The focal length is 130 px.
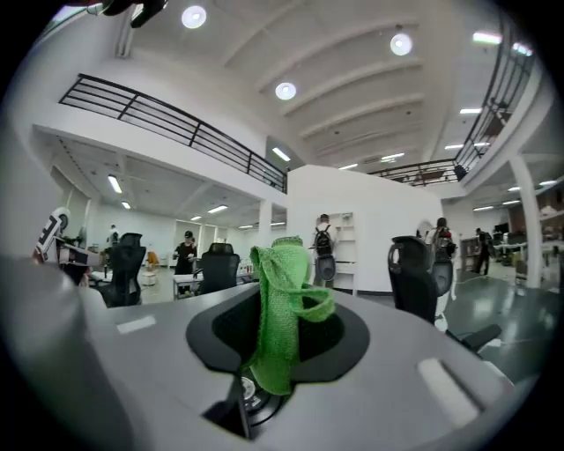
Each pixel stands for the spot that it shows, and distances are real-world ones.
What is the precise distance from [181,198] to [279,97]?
4312 millimetres

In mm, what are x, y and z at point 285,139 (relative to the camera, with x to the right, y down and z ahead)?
(191, -3209, 4819)

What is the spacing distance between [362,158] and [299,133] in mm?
3732

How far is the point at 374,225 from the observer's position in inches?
100.28

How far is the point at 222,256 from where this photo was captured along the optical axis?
1.671 meters

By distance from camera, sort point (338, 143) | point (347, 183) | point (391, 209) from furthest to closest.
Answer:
point (338, 143) > point (347, 183) > point (391, 209)

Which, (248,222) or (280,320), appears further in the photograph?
(248,222)

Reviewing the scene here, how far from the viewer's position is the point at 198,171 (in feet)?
7.042

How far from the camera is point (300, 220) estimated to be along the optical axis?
3695 mm

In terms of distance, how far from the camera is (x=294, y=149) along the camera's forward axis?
5241 mm

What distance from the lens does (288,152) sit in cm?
544.1

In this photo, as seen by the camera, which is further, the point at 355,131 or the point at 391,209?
the point at 355,131

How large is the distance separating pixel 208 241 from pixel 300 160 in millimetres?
6044

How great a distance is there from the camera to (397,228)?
225.6 centimetres

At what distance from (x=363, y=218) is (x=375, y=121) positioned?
4.833m

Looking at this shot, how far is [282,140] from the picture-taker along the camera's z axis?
4636 millimetres

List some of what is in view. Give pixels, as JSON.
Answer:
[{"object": "cloth", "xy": [280, 316]}]

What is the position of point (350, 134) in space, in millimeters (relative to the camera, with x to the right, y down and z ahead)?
(3200, -3975, 5113)
